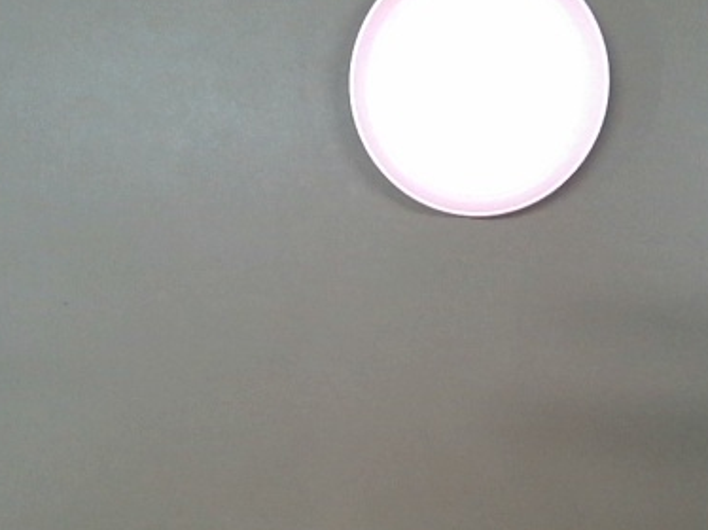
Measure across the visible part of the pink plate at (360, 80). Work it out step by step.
Real size ≈ 20.1 cm
Opposite edges: (349, 82), (610, 82)
Apparent size = 610 - 349 = 261 px
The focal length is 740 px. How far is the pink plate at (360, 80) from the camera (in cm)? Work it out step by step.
Depth = focal length × real size / apparent size = 740 × 20.1 / 261 = 57.0 cm
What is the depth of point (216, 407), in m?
0.64
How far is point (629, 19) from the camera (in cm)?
57.3
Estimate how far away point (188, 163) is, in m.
0.60
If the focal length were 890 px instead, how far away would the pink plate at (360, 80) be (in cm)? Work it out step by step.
Depth = focal length × real size / apparent size = 890 × 20.1 / 261 = 68.5 cm
